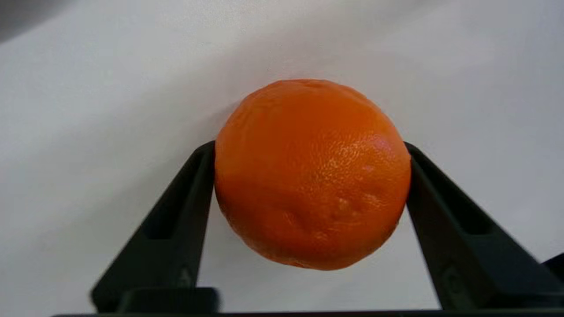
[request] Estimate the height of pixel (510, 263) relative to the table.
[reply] about 0.101 m
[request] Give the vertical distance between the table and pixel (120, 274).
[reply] about 0.086 m
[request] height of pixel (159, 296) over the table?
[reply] about 0.095 m
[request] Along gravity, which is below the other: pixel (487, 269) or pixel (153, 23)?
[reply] pixel (153, 23)
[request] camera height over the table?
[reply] about 0.145 m
